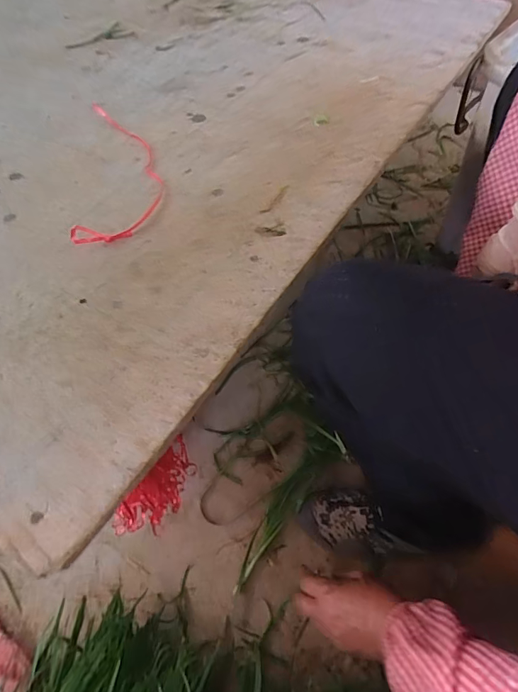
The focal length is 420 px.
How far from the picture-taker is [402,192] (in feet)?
3.161

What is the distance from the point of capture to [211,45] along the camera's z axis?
0.595m

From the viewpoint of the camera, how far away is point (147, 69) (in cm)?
56.0

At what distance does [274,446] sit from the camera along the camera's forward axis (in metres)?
0.648

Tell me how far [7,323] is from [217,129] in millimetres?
303

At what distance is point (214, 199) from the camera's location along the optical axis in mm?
402

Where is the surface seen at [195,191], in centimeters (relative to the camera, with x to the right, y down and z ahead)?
(-6.2, -15.2, 41.1)

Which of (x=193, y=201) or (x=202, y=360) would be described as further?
(x=193, y=201)

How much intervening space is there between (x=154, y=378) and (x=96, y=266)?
0.130 metres

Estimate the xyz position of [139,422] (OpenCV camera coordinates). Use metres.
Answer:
(-0.078, 0.050, 0.272)

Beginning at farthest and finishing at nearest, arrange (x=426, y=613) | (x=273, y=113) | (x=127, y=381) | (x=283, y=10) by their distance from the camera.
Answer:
(x=283, y=10) → (x=273, y=113) → (x=426, y=613) → (x=127, y=381)

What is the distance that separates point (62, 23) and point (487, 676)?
0.945m

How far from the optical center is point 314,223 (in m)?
0.374

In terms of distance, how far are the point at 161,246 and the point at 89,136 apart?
0.680ft

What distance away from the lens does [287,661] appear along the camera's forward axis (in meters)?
0.497

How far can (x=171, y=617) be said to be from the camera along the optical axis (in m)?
0.526

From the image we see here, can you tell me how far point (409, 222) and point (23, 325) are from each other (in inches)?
32.78

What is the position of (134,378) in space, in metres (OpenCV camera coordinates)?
(-0.087, 0.023, 0.293)

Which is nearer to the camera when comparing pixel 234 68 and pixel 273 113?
pixel 273 113

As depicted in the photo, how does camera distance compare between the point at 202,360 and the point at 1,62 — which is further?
the point at 1,62

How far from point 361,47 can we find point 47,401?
0.606m

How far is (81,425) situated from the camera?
0.274 metres

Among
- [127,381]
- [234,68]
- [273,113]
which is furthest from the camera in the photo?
[234,68]
